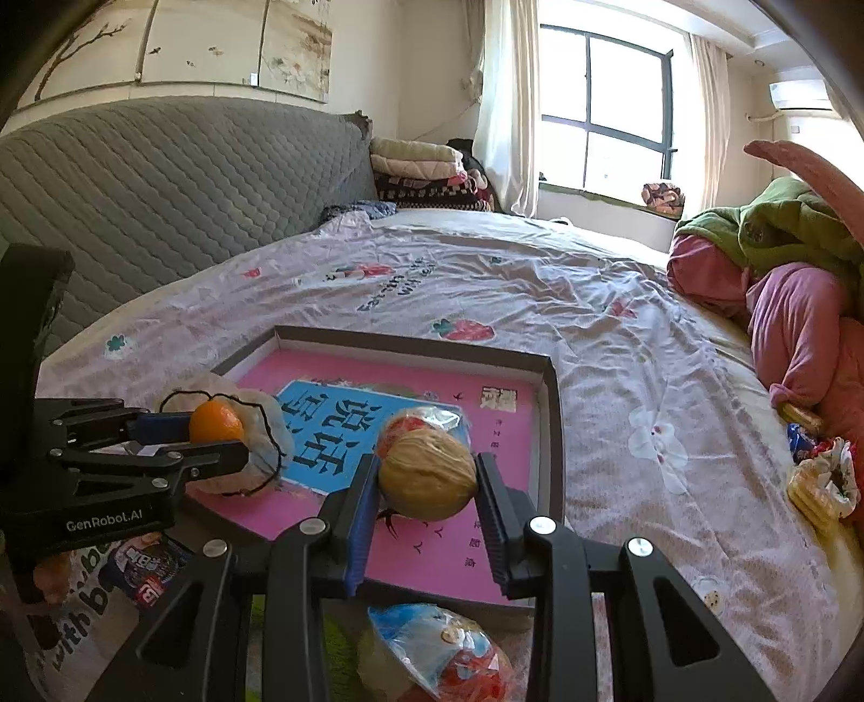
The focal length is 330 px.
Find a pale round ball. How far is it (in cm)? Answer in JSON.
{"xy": [427, 476], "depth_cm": 9.9}
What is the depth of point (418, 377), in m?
0.308
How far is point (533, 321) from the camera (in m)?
0.434
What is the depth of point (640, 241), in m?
2.201
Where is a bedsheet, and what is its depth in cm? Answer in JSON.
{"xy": [676, 449], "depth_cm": 22.9}
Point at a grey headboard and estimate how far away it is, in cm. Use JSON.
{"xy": [202, 186], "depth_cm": 64.6}
